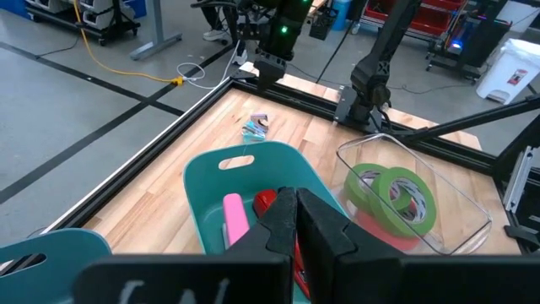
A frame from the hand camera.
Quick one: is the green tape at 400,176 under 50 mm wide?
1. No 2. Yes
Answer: 1. No
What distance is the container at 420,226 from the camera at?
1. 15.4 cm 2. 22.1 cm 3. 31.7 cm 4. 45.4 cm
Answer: 4. 45.4 cm
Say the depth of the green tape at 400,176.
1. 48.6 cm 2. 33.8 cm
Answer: 1. 48.6 cm
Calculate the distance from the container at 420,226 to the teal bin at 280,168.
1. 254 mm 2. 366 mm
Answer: 1. 254 mm
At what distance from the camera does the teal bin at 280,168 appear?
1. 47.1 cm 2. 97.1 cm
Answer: 1. 47.1 cm
